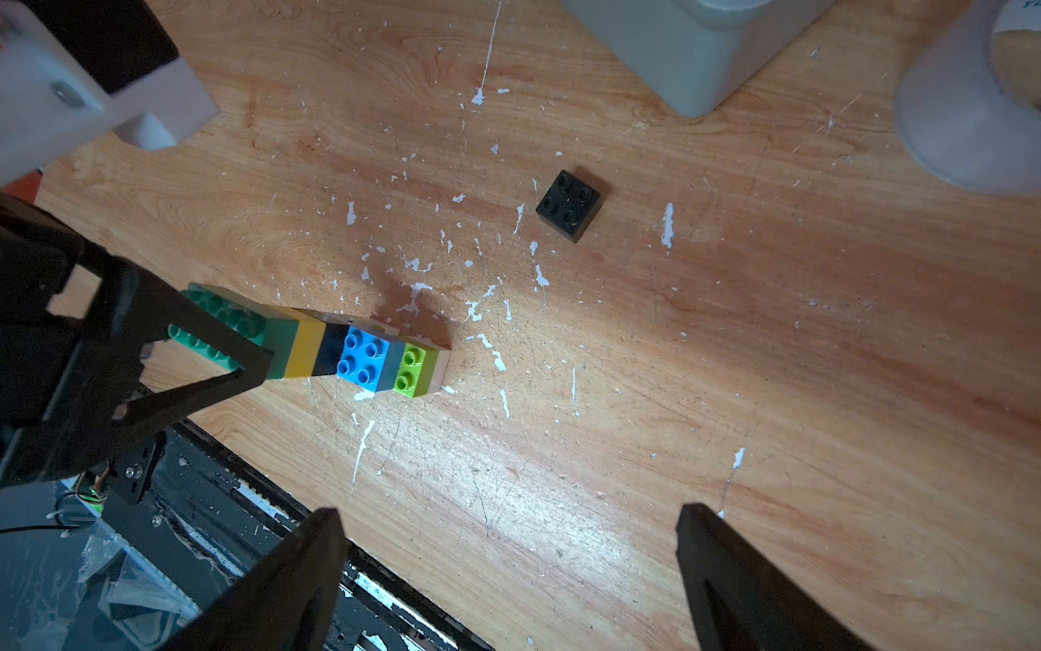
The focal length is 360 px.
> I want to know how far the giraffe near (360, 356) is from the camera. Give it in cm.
23.3
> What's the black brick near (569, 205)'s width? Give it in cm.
3.5
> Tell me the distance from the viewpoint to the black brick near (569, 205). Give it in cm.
24.1
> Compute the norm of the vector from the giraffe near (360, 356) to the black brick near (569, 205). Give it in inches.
6.4
